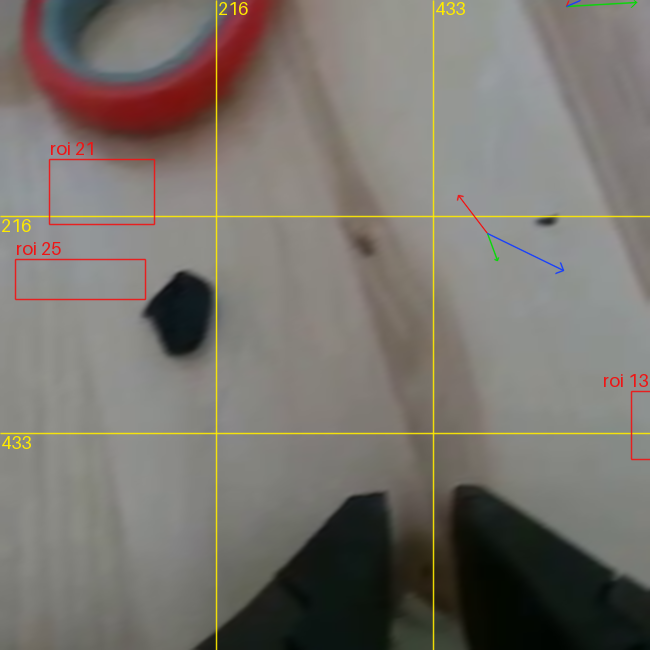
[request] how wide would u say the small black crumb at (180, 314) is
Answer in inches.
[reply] Roughly 0.4 in.
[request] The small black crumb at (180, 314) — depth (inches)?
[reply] Roughly 4.1 in.
